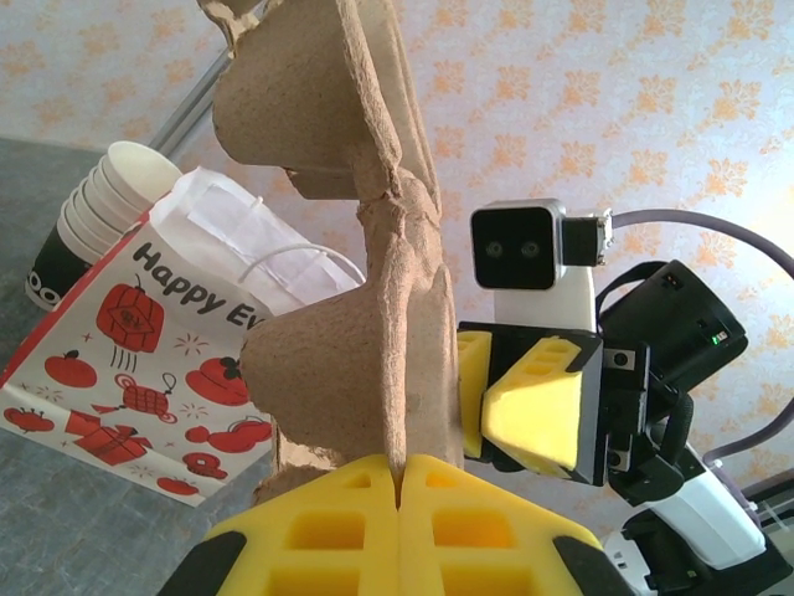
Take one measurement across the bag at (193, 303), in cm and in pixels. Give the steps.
Actual size ≈ 28.8 cm
Endpoints: (105, 468), (251, 196)
Size in pixels = √((251 − 105)² + (468 − 196)²) = 309 px
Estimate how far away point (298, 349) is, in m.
0.107
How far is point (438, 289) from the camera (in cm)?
10.6
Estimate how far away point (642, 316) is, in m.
0.277
